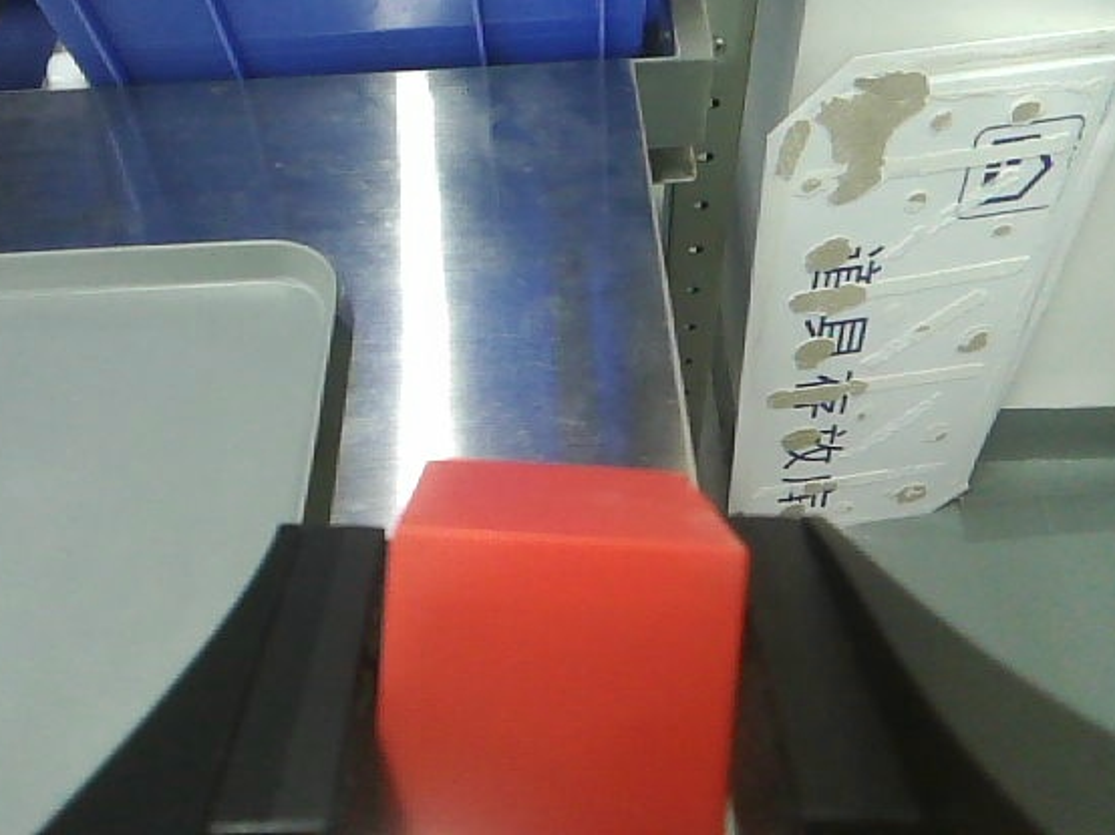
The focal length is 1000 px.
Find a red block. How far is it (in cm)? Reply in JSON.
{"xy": [562, 654], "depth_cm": 8.6}
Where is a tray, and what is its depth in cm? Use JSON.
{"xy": [85, 435], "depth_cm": 38.1}
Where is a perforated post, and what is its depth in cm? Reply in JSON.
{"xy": [711, 174], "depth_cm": 77.0}
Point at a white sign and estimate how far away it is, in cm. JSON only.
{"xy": [934, 272], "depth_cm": 95.0}
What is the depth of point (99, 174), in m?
0.492
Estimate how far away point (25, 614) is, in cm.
33.4
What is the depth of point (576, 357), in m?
0.396
